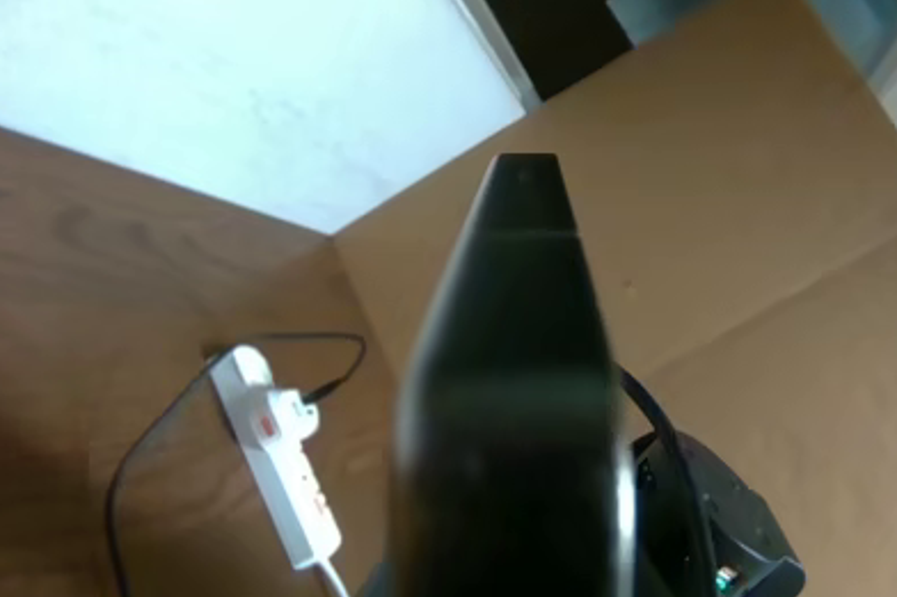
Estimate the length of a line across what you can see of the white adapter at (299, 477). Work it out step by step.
Actual span: about 20.4 cm
Edges: (242, 347), (333, 552)
Span in pixels = sqrt((333 - 242)^2 + (552 - 347)^2) = 224 px
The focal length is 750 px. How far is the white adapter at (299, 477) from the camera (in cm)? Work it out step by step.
Depth = focal length * actual span / span in pixels = 750 * 20.4 / 224 = 68.3 cm
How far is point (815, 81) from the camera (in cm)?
103.5
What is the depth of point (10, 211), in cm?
54.8
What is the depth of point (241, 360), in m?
0.678
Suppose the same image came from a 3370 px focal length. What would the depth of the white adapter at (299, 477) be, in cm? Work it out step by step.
Depth = focal length * actual span / span in pixels = 3370 * 20.4 / 224 = 306.9 cm
